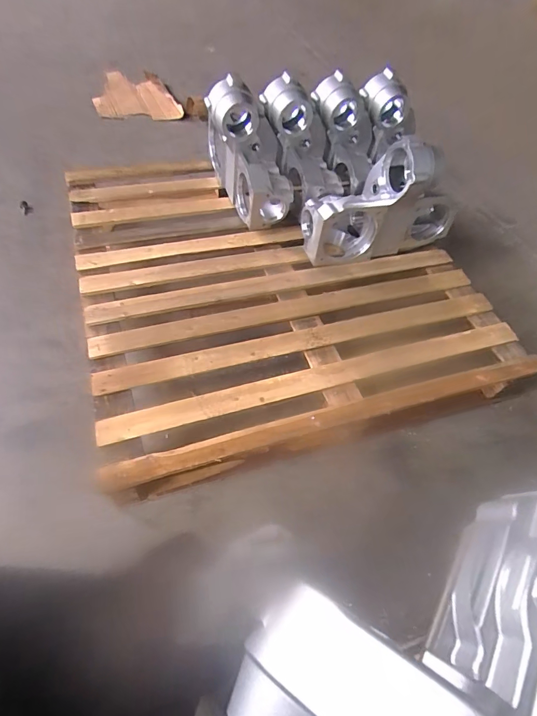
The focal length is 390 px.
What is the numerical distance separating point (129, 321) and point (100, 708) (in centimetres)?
77.0

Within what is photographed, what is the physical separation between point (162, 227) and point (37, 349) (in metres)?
0.518

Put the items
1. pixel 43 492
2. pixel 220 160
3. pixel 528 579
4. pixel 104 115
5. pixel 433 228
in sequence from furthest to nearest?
pixel 104 115, pixel 220 160, pixel 433 228, pixel 43 492, pixel 528 579

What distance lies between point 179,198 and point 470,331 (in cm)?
101.5

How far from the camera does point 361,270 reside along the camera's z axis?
1166 millimetres

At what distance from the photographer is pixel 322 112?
45.62 inches

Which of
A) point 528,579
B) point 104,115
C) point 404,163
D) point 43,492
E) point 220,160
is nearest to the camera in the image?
point 528,579

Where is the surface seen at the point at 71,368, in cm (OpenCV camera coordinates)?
(-54.3, 2.9, 106.4)

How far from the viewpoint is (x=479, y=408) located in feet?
3.658

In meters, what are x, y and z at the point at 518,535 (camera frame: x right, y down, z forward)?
(0.231, 0.164, 0.364)

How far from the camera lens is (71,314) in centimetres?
113.6

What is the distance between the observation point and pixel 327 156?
119.5 cm

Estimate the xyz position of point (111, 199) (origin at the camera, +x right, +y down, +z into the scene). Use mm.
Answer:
(-521, -525, 1289)

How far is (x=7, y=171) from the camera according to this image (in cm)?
139.3

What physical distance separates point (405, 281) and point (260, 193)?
1.625 ft

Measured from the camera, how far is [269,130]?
44.36 inches

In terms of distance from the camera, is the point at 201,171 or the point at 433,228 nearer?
the point at 433,228

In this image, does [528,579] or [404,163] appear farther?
[404,163]

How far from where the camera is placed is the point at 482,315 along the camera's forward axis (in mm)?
1107

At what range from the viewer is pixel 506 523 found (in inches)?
14.62

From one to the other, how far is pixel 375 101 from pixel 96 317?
3.278 feet

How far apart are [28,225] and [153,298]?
2.288 ft

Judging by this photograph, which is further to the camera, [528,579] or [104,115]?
[104,115]
